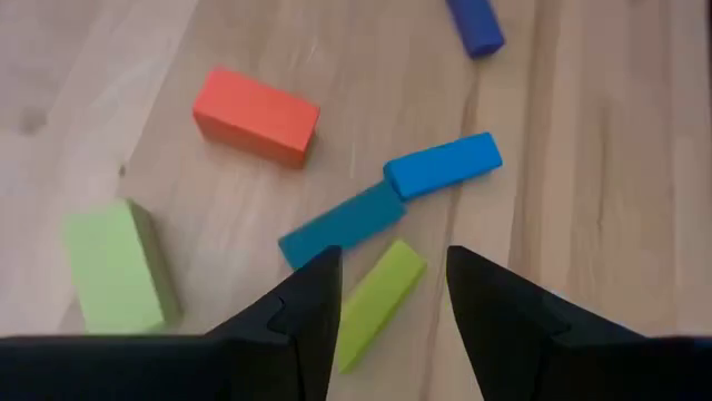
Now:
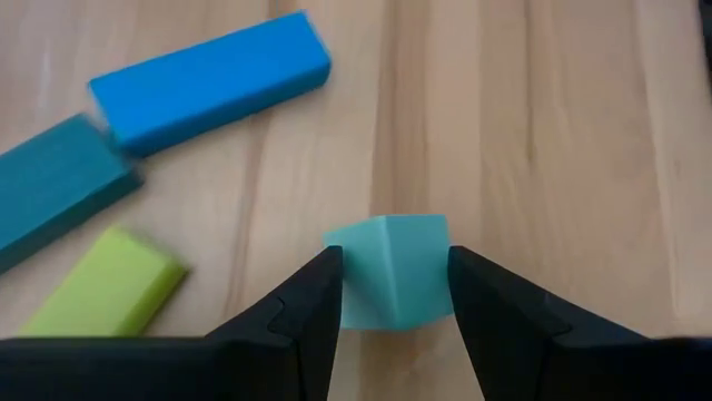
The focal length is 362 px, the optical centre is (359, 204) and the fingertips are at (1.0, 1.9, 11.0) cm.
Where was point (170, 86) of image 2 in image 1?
[426, 169]
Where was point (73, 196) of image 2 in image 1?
[383, 220]
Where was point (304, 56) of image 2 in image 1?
[488, 159]
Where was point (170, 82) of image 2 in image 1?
[426, 167]
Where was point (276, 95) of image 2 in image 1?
[469, 176]
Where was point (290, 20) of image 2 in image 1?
[482, 137]
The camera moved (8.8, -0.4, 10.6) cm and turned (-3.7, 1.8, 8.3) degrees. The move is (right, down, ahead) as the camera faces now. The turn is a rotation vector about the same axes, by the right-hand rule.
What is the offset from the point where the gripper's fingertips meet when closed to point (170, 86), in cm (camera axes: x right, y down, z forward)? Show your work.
Match in image 1: (426, 169)
Lens distortion: small
With the camera's turn undone = (426, 169) rotated by (3.7, -1.8, -8.3) degrees = (407, 137)
Parallax in x = 407 − 170 = 237 px
Pixels from centre = 407 − 359 = 48 px
Depth = (focal length × move right − pixels from centre × move ahead) ÷ parallax = (362 × 8.8 − 48 × 10.6) ÷ 237 = (3185.6 − 508.8) ÷ 237 = 2676.8 ÷ 237 = 11.3 cm
Right of the camera = (x − centre x) × depth ÷ focal length = (170 − 359) × 11.3 ÷ 362 = -5.9 cm
Down from the camera = (y − centre y) × depth ÷ focal length = (86 − 204) × 11.3 ÷ 362 = -3.7 cm
Offset = (right, down, depth) − fingertips = (-5.9, -3.7, 11.3) − (1.0, 1.9, 11.0) = (-6.9, -5.6, 0.3) cm
Would the fingertips close on that exact spot? no
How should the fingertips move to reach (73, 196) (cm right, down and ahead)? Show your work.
Match in image 1: (383, 220)
Lens distortion: small
With the camera's turn undone = (383, 220) rotated by (3.7, -1.8, -8.3) degrees = (372, 194)
Parallax in x = 372 − 73 = 299 px
Pixels from centre = 372 − 359 = 13 px
Depth = (focal length × move right − pixels from centre × move ahead) ÷ parallax = (362 × 8.8 − 13 × 10.6) ÷ 299 = (3185.6 − 137.8) ÷ 299 = 3047.8 ÷ 299 = 10.2 cm
Right of the camera = (x − centre x) × depth ÷ focal length = (73 − 359) × 10.2 ÷ 362 = -8.1 cm
Down from the camera = (y − centre y) × depth ÷ focal length = (196 − 204) × 10.2 ÷ 362 = -0.2 cm
Offset = (right, down, depth) − fingertips = (-8.1, -0.2, 10.2) − (1.0, 1.9, 11.0) = (-9.1, -2.1, -0.8) cm
Would the fingertips close on that exact spot? no
